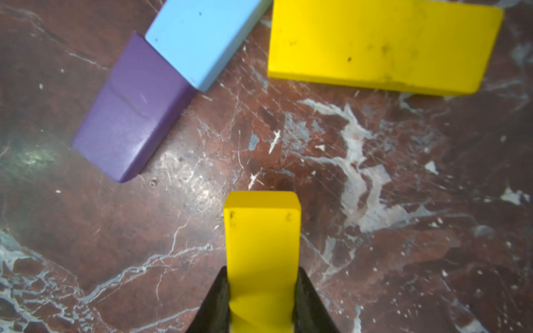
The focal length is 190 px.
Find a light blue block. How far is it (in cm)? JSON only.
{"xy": [197, 32], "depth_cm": 7.8}
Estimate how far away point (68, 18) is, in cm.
9.1
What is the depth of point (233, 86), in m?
0.10
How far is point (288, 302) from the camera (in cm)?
8.0
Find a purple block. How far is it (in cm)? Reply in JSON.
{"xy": [143, 98], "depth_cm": 8.4}
